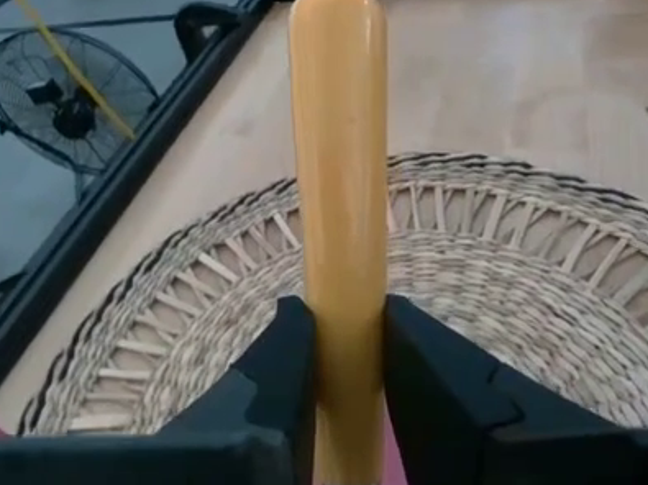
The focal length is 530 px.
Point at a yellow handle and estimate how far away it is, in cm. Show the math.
Location: (340, 71)
Edge pixels: (303, 235), (387, 231)
Apparent size = √((387 - 303)² + (235 - 231)²) = 84 px
Physical size ≈ 1.5 cm
Depth = focal length · physical size / apparent size = 530 · 1.5 / 84 = 9.5 cm
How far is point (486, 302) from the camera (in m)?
0.259
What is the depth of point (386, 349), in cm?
9.6
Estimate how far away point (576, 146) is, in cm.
32.2
